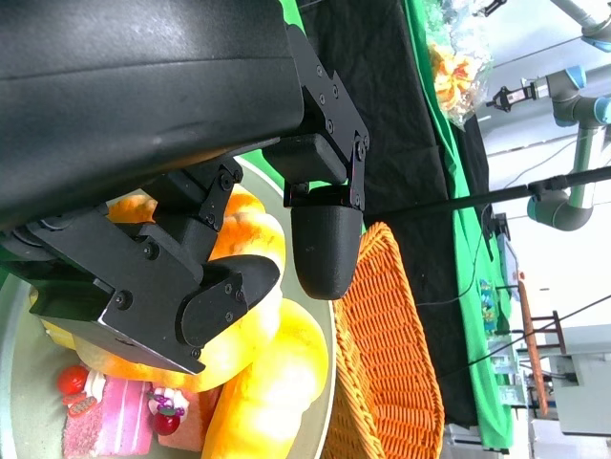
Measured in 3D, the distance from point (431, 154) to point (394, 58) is 21.4 centimeters.
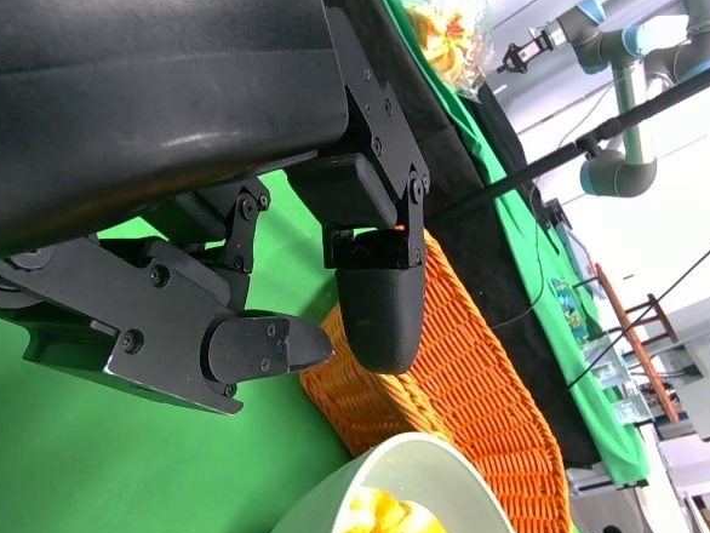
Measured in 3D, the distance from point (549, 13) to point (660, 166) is 71.3 centimeters.
